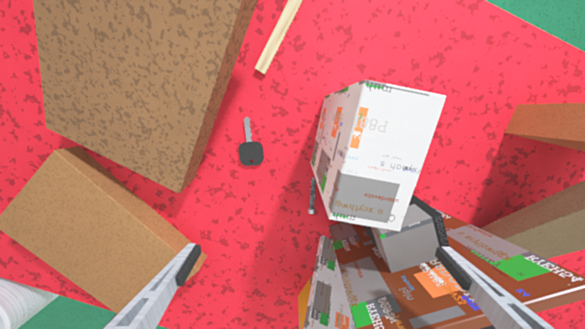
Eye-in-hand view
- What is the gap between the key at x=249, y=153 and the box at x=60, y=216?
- ~12.1 cm
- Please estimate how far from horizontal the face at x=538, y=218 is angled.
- ~90°
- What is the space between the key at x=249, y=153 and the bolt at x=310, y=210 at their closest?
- ~5.8 cm
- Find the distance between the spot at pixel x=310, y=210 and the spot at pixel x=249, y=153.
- ~9.7 cm
